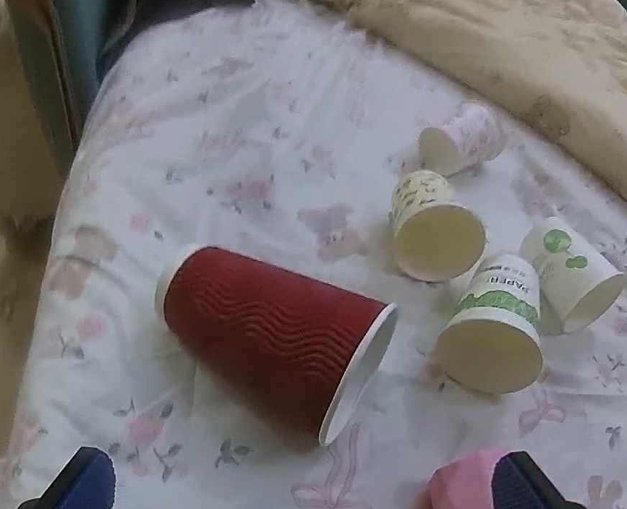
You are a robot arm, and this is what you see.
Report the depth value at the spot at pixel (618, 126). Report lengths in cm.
About 43.7cm
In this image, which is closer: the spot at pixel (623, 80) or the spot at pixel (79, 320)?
The spot at pixel (79, 320)
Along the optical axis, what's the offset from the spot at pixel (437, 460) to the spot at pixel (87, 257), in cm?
About 4.9cm
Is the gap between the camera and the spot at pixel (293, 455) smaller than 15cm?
No
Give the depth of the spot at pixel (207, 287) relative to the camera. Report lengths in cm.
About 23.9cm
